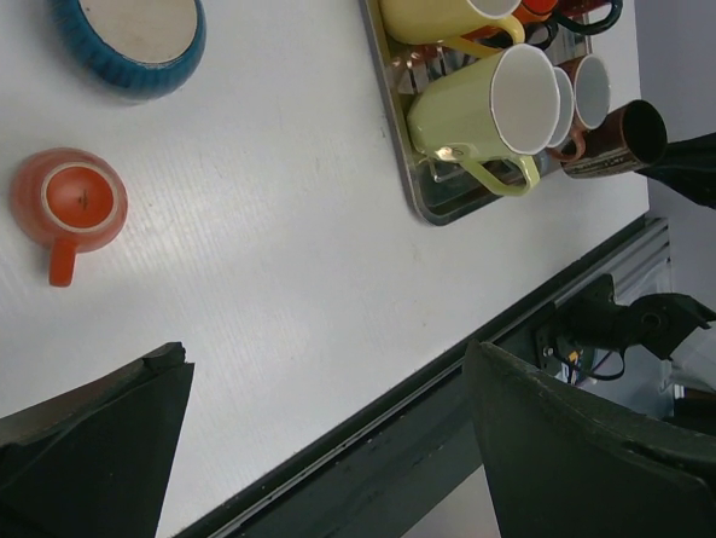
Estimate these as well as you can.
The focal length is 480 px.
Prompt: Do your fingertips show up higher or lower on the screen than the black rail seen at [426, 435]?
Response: higher

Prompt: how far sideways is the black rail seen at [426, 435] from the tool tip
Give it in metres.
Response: right: 0.103 m

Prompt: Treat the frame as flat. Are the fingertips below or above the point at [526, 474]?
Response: above

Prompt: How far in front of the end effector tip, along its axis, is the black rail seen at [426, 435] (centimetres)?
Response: 12.6 cm

